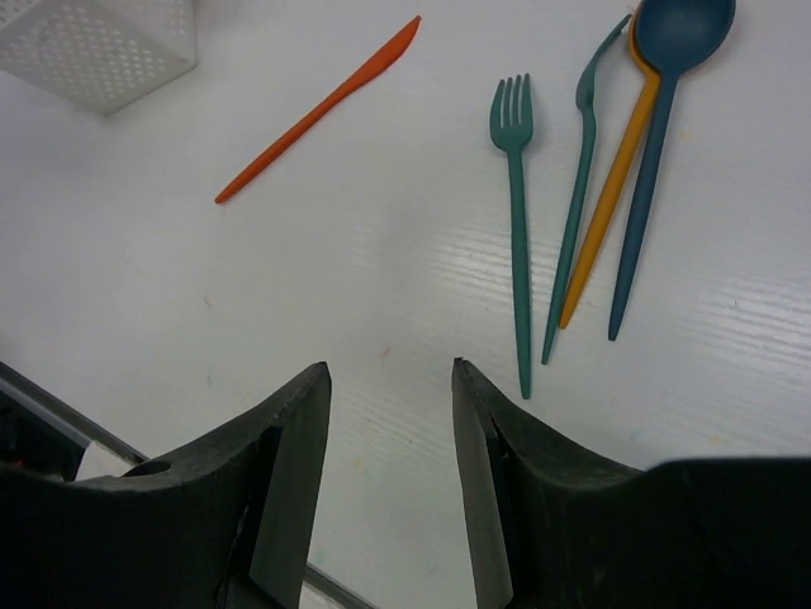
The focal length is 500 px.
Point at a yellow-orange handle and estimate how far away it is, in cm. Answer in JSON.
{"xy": [615, 180], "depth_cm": 24.5}
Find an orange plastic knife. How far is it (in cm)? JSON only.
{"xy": [395, 47], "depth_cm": 31.7}
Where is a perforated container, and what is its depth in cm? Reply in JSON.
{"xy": [99, 53], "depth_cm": 37.2}
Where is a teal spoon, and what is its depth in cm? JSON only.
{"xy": [584, 98], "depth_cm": 25.2}
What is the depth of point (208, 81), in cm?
38.9
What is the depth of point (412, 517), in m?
0.278
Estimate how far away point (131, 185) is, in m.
0.415
